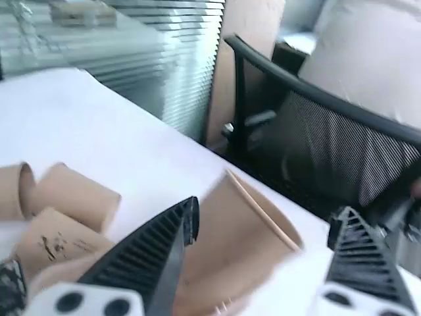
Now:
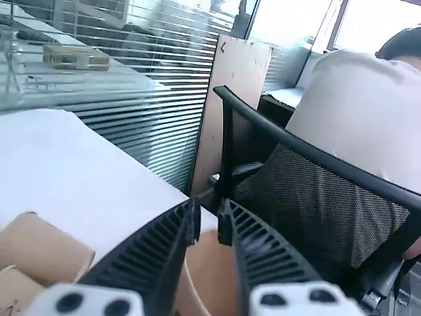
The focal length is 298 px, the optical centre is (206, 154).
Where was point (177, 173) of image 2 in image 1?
[192, 127]
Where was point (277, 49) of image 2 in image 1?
out of view
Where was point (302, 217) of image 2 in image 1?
[314, 163]
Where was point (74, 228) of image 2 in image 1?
[100, 179]
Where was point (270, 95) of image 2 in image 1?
[284, 41]
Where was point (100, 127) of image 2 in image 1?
[114, 84]
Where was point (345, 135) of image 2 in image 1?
[360, 79]
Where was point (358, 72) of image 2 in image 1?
[374, 11]
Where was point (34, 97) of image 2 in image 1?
[47, 58]
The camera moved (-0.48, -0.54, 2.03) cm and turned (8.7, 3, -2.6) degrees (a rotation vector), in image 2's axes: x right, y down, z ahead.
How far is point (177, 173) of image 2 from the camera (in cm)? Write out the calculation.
Same point in image 1: (192, 127)
Lens distortion: small
Corrected for the turn = (192, 127) rotated by (-8.7, -3, 2.6) degrees = (177, 171)
Parallax in y = 171 - 173 = -2 px, too small to triangulate
Depth ≈ 133.6 cm
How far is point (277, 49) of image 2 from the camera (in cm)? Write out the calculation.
Same point in image 1: out of view, so can't triangulate
Depth ≈ 163.0 cm
